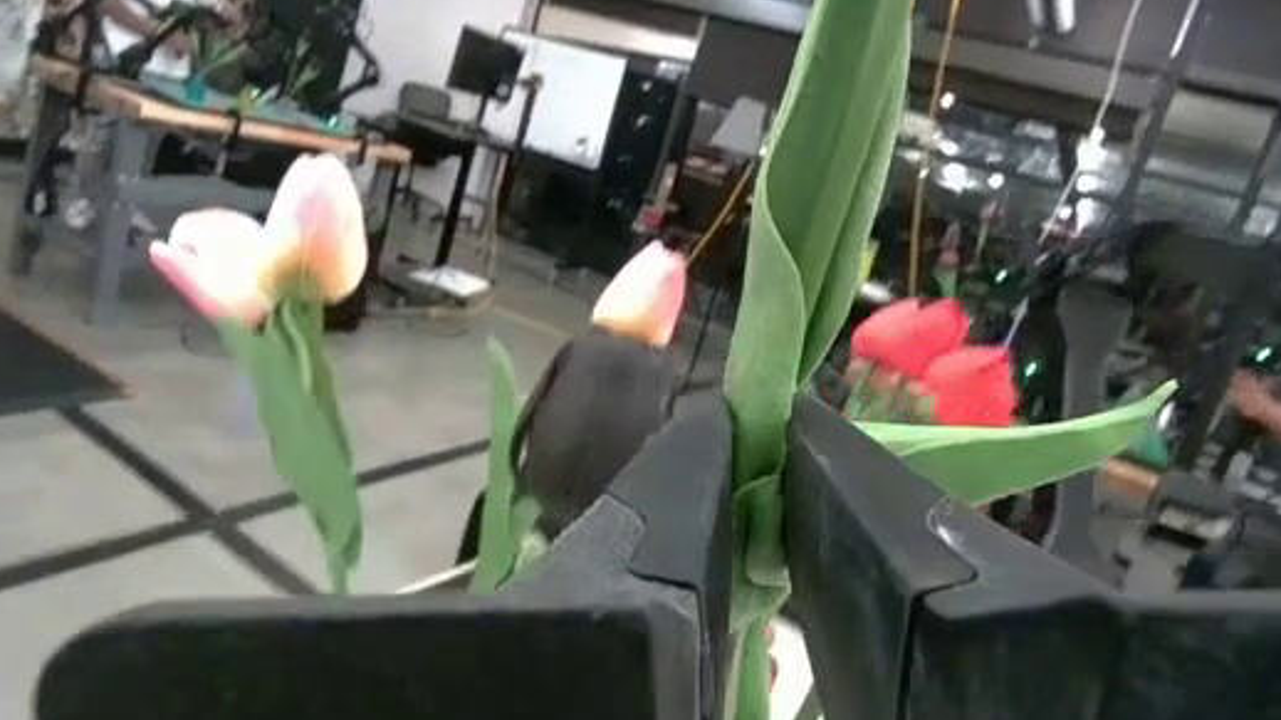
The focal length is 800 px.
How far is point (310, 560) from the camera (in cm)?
198.7
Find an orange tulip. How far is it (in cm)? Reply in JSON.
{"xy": [241, 263], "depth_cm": 27.2}
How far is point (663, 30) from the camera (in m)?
5.65
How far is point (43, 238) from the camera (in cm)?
315.9
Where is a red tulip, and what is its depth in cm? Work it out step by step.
Position in the image: (911, 332)
Opposite edges: (851, 338), (965, 338)
Size in the image = 965 - 851 = 114 px
Physical size ≈ 6.6 cm
Depth = focal length * physical size / size in the image = 800 * 6.6 / 114 = 46.3 cm
